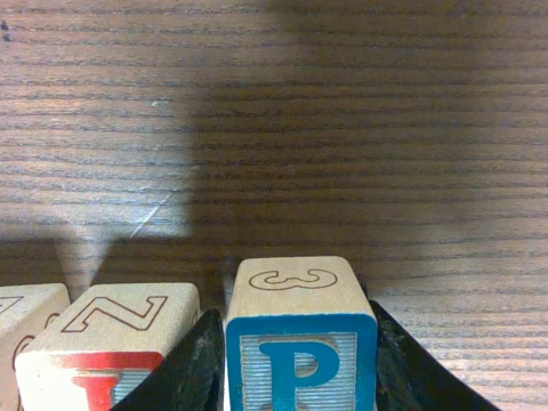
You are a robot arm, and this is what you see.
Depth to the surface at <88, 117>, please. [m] 0.092 m
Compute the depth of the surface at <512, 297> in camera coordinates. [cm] 10.2 cm
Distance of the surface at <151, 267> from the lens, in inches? 4.0 in
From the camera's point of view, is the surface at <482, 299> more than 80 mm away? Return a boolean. True
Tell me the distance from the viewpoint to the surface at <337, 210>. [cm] 9.7 cm
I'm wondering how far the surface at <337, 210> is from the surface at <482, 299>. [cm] 4.9 cm
